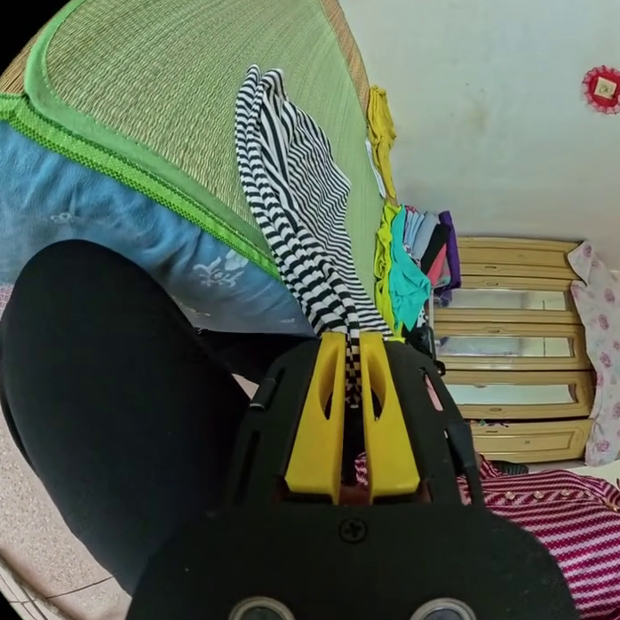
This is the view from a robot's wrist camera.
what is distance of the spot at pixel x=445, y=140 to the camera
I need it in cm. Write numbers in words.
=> one hundred thirty centimetres
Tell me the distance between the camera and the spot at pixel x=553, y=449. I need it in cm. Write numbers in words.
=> one hundred twenty-eight centimetres
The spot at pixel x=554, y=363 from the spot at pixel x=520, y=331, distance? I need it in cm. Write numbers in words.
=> forty-nine centimetres
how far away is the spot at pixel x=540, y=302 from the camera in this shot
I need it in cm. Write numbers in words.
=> one hundred seventy-eight centimetres
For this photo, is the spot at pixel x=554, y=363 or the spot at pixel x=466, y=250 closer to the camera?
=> the spot at pixel x=554, y=363
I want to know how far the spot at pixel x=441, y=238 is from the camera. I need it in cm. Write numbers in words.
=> one hundred eighty-five centimetres
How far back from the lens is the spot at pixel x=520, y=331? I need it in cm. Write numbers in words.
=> one hundred eighty centimetres
